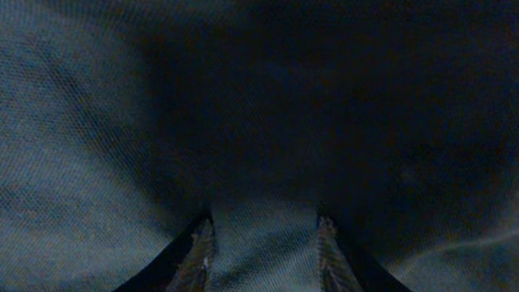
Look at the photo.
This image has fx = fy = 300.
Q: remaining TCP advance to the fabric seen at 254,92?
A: about 0.5 inches
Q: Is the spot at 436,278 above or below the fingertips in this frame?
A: below
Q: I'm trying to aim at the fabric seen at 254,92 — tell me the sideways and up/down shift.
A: left: 0.1 inches, then up: 1.7 inches
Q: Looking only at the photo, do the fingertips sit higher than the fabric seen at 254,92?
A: no
